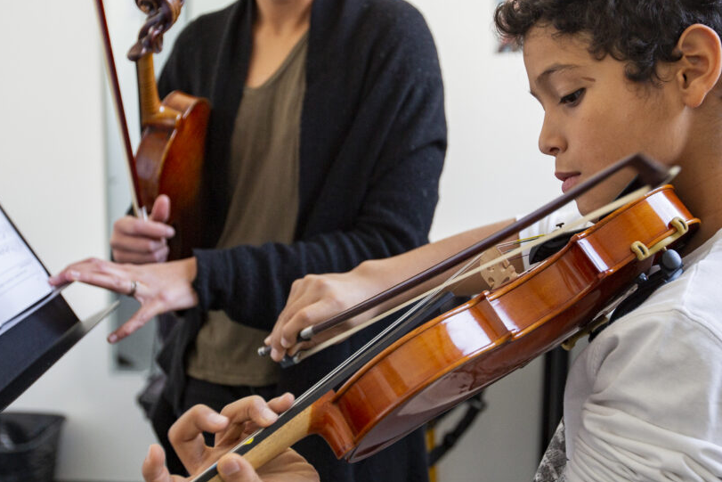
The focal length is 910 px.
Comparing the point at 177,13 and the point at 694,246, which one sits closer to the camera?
the point at 694,246

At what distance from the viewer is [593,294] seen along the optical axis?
0.69 m

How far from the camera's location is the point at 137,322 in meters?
1.09

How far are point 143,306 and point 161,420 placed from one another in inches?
15.0

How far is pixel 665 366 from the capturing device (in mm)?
600

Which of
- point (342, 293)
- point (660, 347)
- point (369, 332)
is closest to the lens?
point (660, 347)

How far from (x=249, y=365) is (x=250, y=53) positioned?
1.55ft

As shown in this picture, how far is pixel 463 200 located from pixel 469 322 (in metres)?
1.89

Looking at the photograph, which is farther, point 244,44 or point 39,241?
point 39,241

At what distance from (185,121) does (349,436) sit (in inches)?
27.2

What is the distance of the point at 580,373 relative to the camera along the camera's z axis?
703 mm

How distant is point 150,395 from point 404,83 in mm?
1250

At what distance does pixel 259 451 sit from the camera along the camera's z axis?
685 mm

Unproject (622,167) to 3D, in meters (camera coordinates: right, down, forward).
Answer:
(0.17, -0.05, 0.57)

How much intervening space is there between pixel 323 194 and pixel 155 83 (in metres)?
0.29

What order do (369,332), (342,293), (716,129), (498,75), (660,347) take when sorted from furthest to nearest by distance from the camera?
(498,75), (369,332), (342,293), (716,129), (660,347)

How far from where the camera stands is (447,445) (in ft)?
7.30

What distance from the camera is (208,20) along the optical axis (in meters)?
1.47

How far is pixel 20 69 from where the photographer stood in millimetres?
2591

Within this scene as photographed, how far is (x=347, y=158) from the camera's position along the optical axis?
1265mm

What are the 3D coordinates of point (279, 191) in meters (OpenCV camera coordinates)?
(-0.12, -0.07, 1.34)

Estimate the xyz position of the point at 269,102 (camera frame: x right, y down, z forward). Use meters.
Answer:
(-0.13, -0.20, 1.34)

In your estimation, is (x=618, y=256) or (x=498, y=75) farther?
(x=498, y=75)
